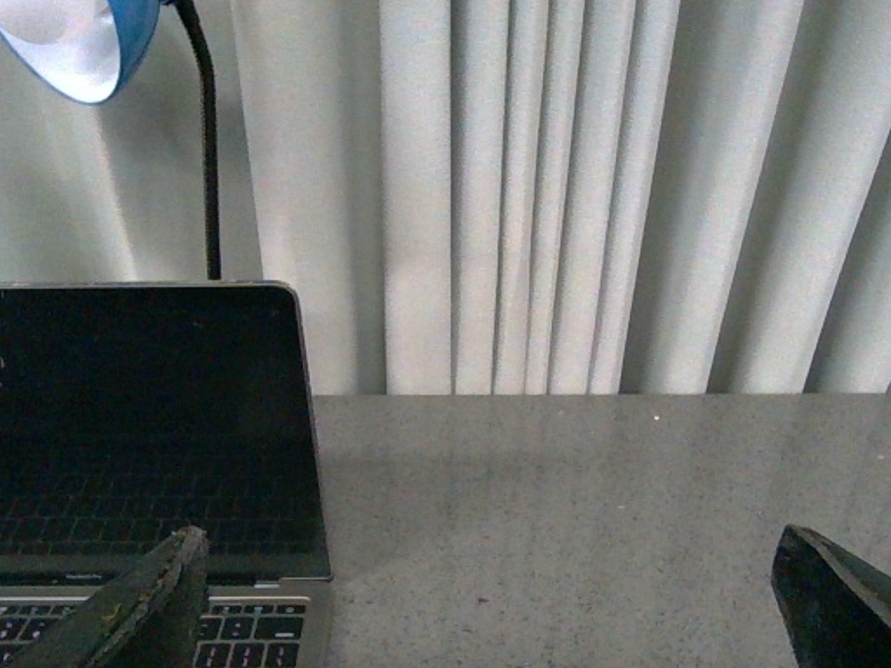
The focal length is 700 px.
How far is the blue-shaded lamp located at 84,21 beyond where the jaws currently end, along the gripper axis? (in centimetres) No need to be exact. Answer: Roughly 33 cm ahead of the tips.
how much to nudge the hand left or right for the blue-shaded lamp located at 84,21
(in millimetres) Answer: Just about 186 mm left.
